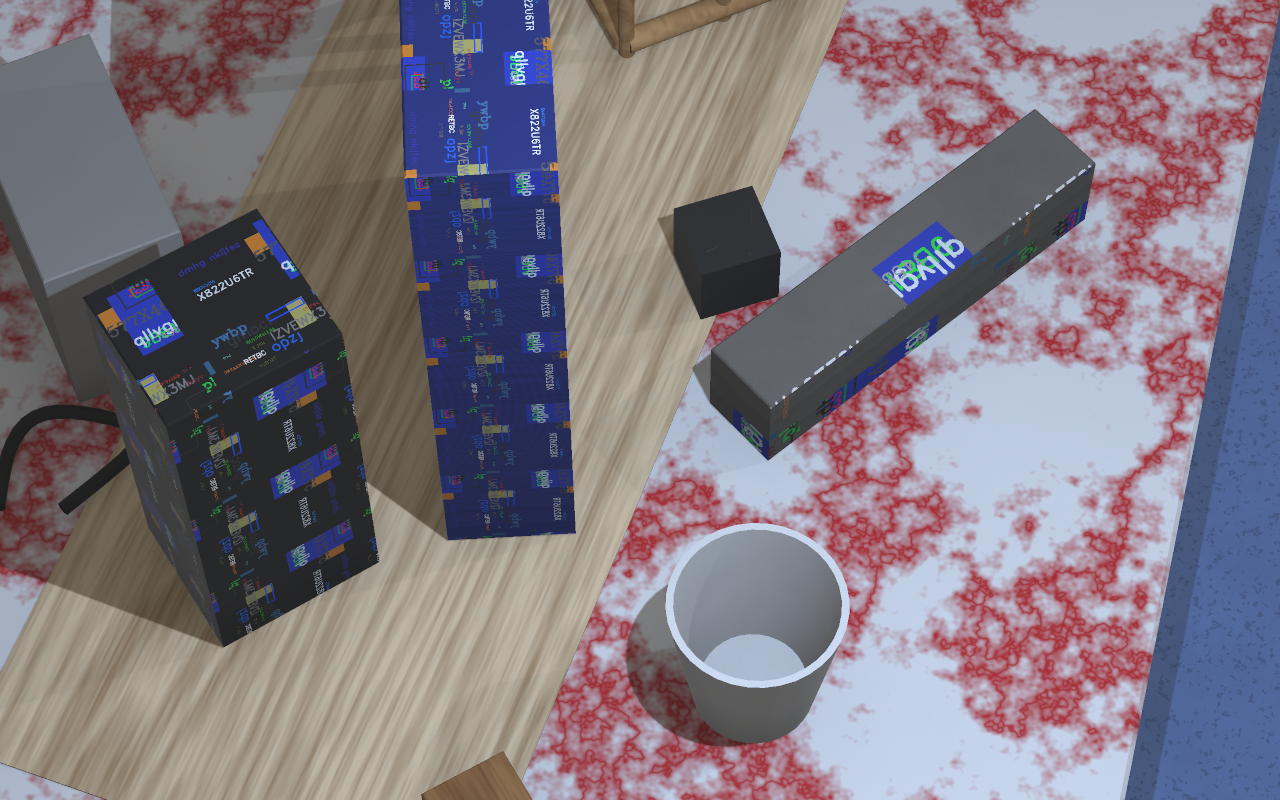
Query: What's the spatial distance between the cube @ (726, 252) and the box @ (238, 424)?
Result: 0.27 m
Query: Is the box @ (238, 424) in excess of 0.76 m from the lens?
Result: yes
Query: Find how much deeper the cube @ (726, 252) is than the spot at (546, 287) in this image.
Result: 0.20 m
Query: the depth at the spot at (144, 181)?
Result: 1.38 m
